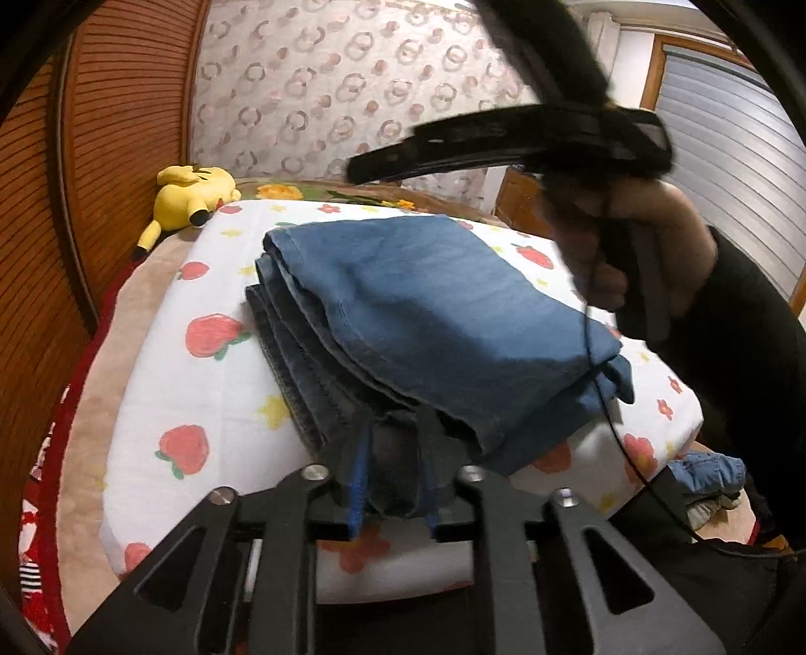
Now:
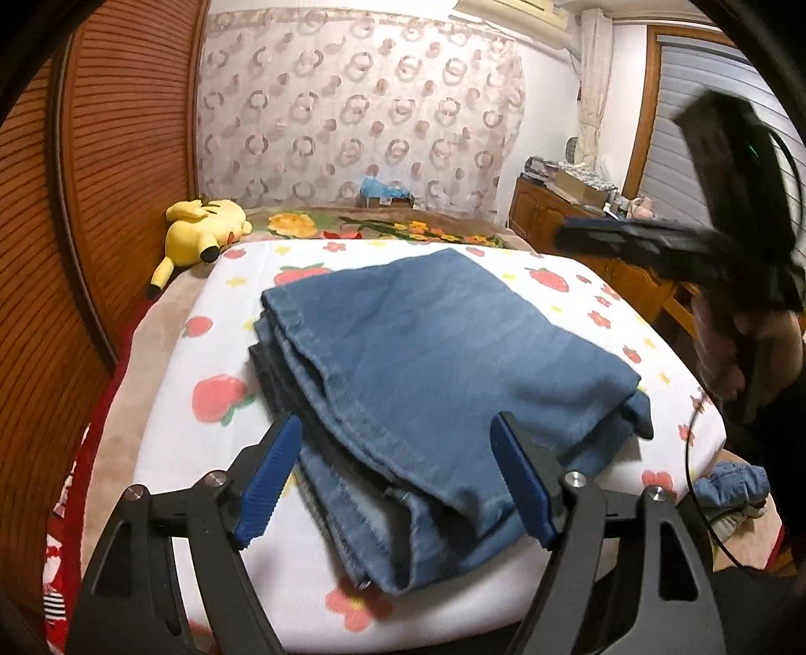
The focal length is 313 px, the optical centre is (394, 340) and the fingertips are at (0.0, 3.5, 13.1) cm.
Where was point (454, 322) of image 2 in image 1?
[446, 276]
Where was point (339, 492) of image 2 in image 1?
[336, 419]
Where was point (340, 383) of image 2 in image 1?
[341, 313]
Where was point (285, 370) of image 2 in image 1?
[286, 303]
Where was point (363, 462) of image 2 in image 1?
[365, 383]
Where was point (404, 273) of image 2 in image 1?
[400, 228]
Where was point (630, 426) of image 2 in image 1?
[613, 386]
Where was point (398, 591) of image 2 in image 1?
[399, 519]
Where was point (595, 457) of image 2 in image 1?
[579, 410]
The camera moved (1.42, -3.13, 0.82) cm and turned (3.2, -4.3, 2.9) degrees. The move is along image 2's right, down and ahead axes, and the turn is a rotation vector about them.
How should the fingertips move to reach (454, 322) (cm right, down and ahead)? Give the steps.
Same point in image 1: (446, 276)
Lens distortion: small
Corrected for the turn = (446, 276) rotated by (-3.2, 4.3, -2.9) degrees = (467, 290)
Shift in y = 290 − 322 = -32 px
Pixels from centre = 290 − 340 = -50 px
Depth = (focal length × move down − pixels from centre × move ahead) / shift = (313 × (-3.13) − (-50) × 0.82) / (-32) = (-979.69 − (-41)) / (-32) = -938.69 / (-32) = 29.3 cm
Right of the camera = (x − centre x) × depth / focal length = (454 − 394) × 29.3 / 313 = 5.6 cm
Down from the camera = (y − centre y) × depth / focal length = (322 − 340) × 29.3 / 313 = -1.7 cm
Offset = (right, down, depth) − fingertips = (5.6, -1.7, 29.3) − (0.0, 3.5, 13.1) = (5.6, -5.2, 16.2) cm
Between the fingers? no
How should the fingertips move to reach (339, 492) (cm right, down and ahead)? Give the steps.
Same point in image 1: (336, 419)
Lens distortion: too large to triangulate
Estimated depth ≈ 16.4 cm
Right of the camera ≈ -3.2 cm
Down from the camera ≈ 8.8 cm
Offset = (right, down, depth) − fingertips = (-3.2, 8.8, 16.4) − (0.0, 3.5, 13.1) = (-3.2, 5.3, 3.3) cm
Between the fingers? no
